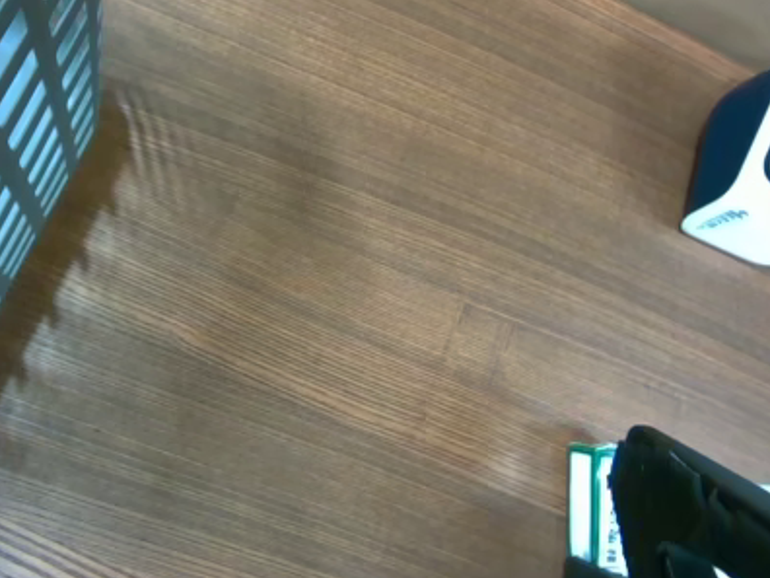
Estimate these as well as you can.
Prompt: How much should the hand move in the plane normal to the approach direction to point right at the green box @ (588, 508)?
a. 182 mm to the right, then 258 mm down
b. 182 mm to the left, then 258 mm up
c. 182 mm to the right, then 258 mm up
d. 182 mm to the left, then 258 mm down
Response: a

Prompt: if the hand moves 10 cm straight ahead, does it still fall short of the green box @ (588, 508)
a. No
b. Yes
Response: b

